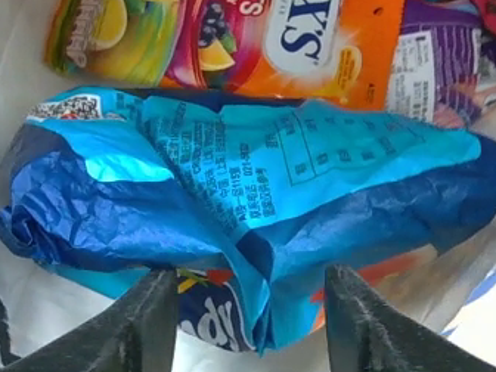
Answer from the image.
whats the distance to the crumpled blue packet @ (260,198) from the gripper fingers
Measure in centimeters.
2.7 cm
how far left or right do the fingers have to go to be in line with the purple packet @ (437,58)
A. 9.1 cm to the right B. 9.1 cm to the left
A
remaining end effector advance to the purple packet @ (437,58)?
A. 8.9 cm B. 15.6 cm
B
